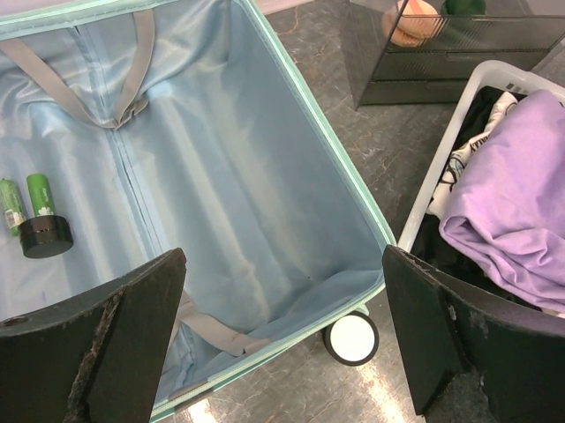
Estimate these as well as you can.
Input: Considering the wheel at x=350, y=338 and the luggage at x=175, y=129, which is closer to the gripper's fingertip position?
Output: wheel
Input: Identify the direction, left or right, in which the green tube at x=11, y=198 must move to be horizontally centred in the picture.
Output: right
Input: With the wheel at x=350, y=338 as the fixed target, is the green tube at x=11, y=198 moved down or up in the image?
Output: down
